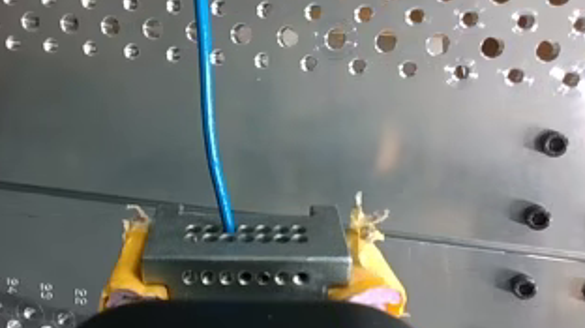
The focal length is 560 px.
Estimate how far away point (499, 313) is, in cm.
24.6
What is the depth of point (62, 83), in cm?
26.5
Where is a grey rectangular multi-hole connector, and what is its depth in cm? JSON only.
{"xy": [282, 259], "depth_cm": 11.3}
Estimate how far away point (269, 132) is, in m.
0.248
